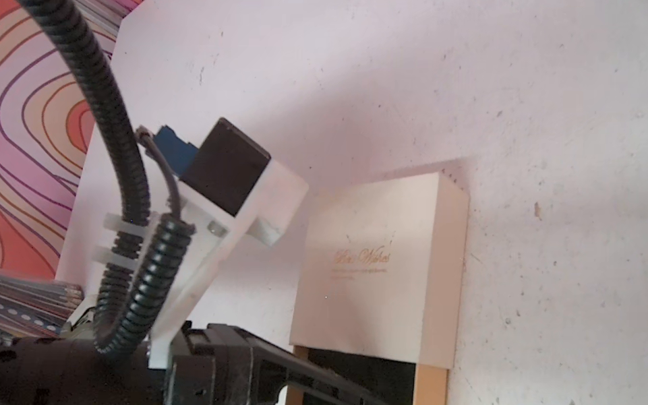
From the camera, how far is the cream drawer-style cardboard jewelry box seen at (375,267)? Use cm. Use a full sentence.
The cream drawer-style cardboard jewelry box seen at (375,267) has a depth from the camera of 25.1 cm.
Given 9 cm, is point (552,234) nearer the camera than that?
no
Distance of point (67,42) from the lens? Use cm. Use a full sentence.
The estimated depth of point (67,42) from the camera is 11.7 cm.
